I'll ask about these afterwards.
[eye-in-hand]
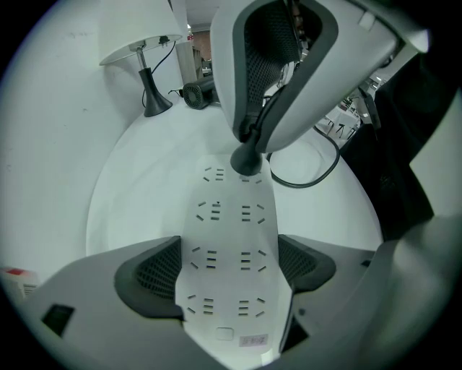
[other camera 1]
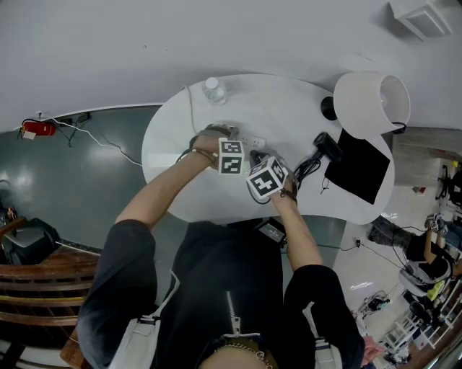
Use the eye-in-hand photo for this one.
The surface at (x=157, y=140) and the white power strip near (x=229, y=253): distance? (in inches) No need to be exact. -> 9 in
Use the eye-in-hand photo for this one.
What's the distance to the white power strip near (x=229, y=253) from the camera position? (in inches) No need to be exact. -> 3 in
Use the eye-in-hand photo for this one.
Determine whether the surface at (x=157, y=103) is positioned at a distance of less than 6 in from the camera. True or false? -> false
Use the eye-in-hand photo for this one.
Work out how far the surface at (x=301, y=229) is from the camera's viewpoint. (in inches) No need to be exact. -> 5 in
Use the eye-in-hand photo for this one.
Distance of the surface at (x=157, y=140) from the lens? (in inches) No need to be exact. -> 8 in
